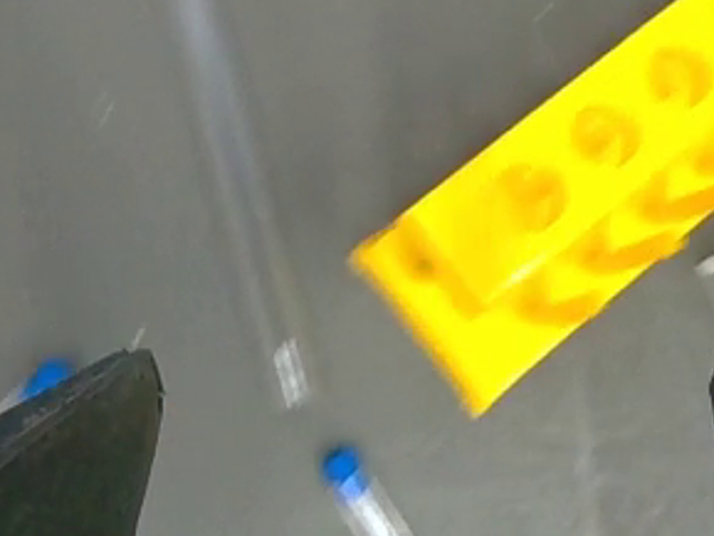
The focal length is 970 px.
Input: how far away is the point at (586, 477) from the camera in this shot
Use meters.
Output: 0.374 m
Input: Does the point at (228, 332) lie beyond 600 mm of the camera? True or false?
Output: false
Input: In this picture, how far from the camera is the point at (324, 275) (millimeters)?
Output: 370 mm
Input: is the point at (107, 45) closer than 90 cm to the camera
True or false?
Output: true
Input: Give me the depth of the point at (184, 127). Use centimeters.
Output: 36.9 cm
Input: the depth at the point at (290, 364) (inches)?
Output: 14.4 in
